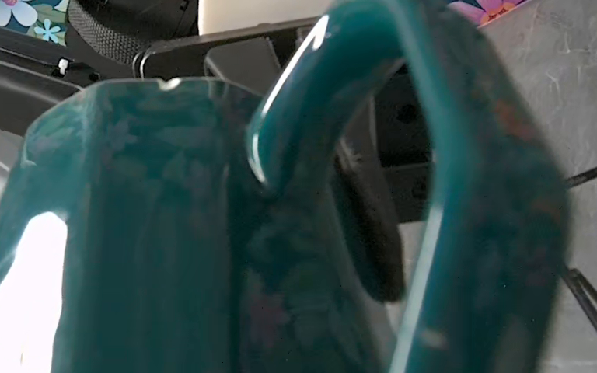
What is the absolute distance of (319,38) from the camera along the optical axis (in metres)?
0.082

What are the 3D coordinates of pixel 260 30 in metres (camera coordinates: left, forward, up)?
(0.012, 0.168, 0.048)

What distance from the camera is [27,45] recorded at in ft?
0.967

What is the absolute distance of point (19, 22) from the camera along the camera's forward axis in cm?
63.1

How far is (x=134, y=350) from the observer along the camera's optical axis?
6.8cm

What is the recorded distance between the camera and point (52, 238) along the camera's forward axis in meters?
0.074

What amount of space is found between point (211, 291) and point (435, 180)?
34 mm

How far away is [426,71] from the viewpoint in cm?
6.6

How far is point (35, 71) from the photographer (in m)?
0.287

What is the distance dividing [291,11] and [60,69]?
18.3cm

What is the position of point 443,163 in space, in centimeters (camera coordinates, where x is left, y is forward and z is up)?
(-1.4, 6.0, 0.3)

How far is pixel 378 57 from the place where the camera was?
0.078m

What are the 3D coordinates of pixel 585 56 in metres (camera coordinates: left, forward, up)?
(-0.253, 0.554, 0.119)

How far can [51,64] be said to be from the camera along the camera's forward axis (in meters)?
0.290
